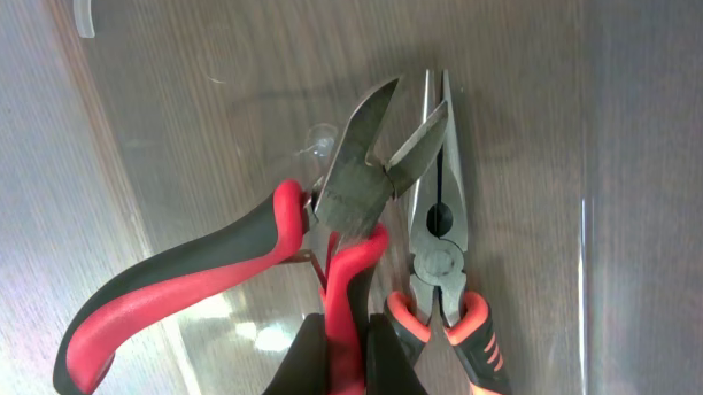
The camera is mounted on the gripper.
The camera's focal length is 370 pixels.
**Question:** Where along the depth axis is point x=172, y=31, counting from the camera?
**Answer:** The range from the camera to point x=172, y=31 is 12.3 centimetres.

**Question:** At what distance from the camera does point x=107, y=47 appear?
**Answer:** In camera coordinates, point x=107, y=47 has a depth of 12.6 centimetres.

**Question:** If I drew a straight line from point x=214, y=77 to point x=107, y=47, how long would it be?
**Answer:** Measured point to point, point x=214, y=77 and point x=107, y=47 are 3.9 centimetres apart.

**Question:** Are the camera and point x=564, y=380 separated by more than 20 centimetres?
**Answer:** nope

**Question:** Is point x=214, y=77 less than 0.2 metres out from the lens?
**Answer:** yep

